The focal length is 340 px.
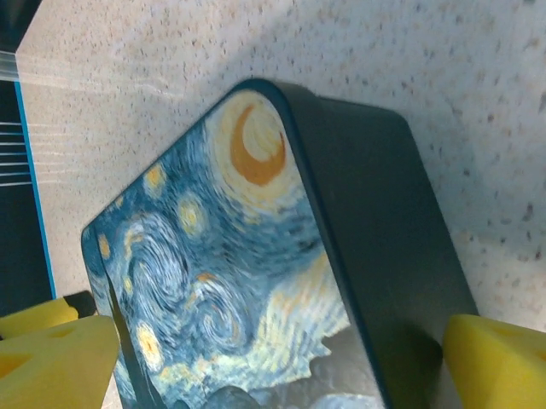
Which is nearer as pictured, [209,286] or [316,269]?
[316,269]

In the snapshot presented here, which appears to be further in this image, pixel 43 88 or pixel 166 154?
pixel 43 88

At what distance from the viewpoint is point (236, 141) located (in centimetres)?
8.8

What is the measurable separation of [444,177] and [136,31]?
0.853 feet

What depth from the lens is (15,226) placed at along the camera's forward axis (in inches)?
24.01

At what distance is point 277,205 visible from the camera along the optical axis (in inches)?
3.22

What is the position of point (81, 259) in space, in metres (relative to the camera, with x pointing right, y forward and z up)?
(-0.262, 0.450, -0.070)

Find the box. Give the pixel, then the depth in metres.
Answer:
[256, 281], 0.091 metres

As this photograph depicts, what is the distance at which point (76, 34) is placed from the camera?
0.356m

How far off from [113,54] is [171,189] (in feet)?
0.834

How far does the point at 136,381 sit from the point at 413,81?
0.183 meters

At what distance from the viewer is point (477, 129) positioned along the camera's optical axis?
0.378ft

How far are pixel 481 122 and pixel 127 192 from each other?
0.452 ft

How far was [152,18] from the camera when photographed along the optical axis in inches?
9.76

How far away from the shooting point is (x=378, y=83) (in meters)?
0.137

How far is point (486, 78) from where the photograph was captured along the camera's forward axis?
4.38 inches

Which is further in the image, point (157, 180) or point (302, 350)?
point (157, 180)

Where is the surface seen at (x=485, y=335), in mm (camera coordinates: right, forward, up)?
(49, 76, -29)
